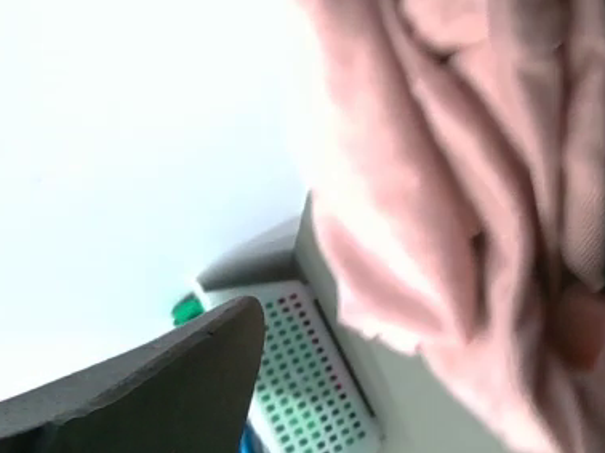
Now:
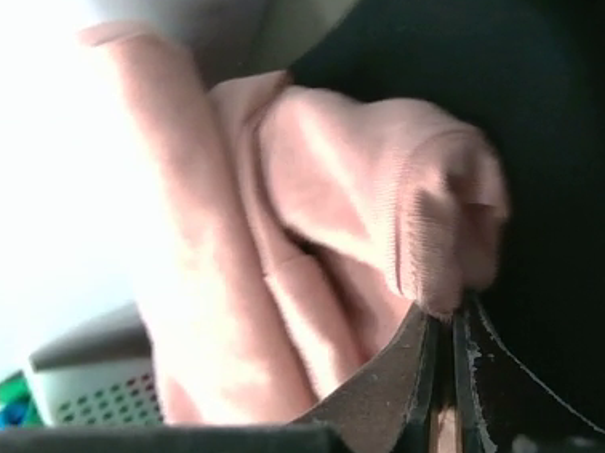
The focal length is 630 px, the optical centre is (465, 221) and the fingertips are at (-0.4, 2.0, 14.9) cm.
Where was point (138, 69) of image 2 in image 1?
out of view
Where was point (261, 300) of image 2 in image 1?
[408, 109]
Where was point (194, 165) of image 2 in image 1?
[342, 0]
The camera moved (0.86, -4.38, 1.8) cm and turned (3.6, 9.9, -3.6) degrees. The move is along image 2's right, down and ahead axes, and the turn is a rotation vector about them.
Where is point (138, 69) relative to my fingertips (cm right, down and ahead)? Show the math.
Same point in image 1: out of view, so can't triangulate
Depth ≈ 16.5 cm
Right of the camera = (x − centre x) × depth ÷ focal length = (138 − 465) × 16.5 ÷ 630 = -8.6 cm
Down from the camera = (y − centre y) × depth ÷ focal length = (69 − 221) × 16.5 ÷ 630 = -4.0 cm
Offset = (right, down, depth) − fingertips = (-8.6, -4.0, 16.5) − (-0.4, 2.0, 14.9) = (-8.2, -6.0, 1.6) cm
Between the fingers? no
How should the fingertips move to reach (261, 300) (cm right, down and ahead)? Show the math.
Same point in image 1: (408, 109)
Lens distortion: small
Without the rotation = (408, 109) rotated by (-3.6, -9.9, 3.6) degrees = (303, 140)
Shift in y = 140 − 300 = -160 px
Pixels from centre = 140 − 221 = -81 px
Depth = (focal length × move down − pixels from centre × move ahead) ÷ shift = (630 × (-4.38) − (-81) × 1.8) ÷ (-160) = (-2759.4 − (-145.8)) ÷ (-160) = -2613.6 ÷ (-160) = 16.3 cm
Right of the camera = (x − centre x) × depth ÷ focal length = (261 − 465) × 16.3 ÷ 630 = -5.3 cm
Down from the camera = (y − centre y) × depth ÷ focal length = (300 − 221) × 16.3 ÷ 630 = 2.0 cm
Offset = (right, down, depth) − fingertips = (-5.3, 2.0, 16.3) − (-0.4, 2.0, 14.9) = (-4.9, 0.0, 1.4) cm
Between the fingers? maybe
